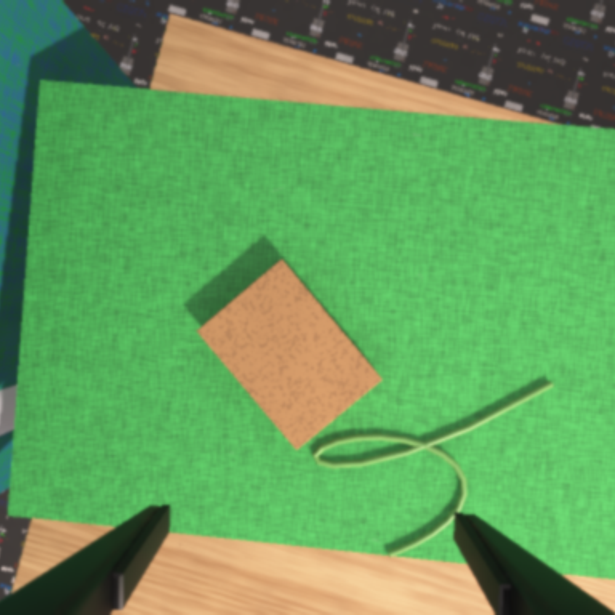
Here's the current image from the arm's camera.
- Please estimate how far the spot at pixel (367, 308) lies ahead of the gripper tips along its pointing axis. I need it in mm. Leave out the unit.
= 287
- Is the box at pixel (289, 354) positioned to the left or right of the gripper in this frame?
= left
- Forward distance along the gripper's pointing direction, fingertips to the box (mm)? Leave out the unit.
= 264
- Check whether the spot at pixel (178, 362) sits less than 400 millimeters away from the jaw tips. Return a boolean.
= True
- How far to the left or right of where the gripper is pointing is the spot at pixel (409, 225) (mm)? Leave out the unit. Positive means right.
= +90
